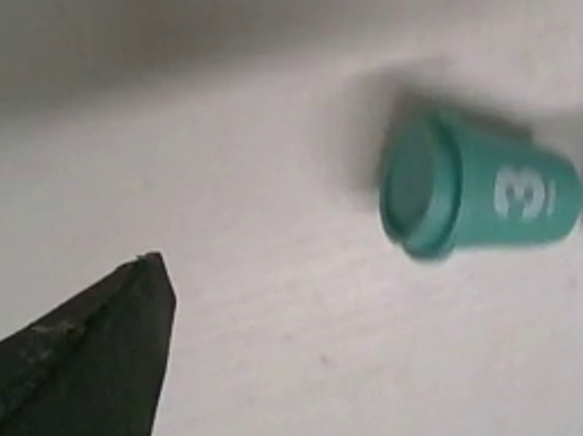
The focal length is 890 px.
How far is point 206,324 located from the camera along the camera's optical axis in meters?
0.240

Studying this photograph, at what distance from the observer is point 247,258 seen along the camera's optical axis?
23.5 cm

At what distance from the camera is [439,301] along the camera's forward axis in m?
0.247

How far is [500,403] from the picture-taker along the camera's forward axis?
10.23 inches

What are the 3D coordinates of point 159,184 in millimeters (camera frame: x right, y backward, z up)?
(-33, -226, 9)

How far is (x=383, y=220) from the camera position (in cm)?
22.3

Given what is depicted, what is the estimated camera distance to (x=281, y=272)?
23.8 cm

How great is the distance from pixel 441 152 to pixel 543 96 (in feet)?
0.152

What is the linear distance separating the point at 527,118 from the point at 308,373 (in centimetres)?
9.2

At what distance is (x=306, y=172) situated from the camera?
0.230 metres

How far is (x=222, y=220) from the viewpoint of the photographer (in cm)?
23.1

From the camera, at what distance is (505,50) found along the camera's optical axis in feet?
0.741

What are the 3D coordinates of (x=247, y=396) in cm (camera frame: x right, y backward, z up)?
(-1.2, -24.8, -4.8)

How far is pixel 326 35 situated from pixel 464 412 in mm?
117

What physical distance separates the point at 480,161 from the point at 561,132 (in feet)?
0.144

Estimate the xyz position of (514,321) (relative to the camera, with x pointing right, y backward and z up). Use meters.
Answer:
(0.063, -0.252, -0.029)
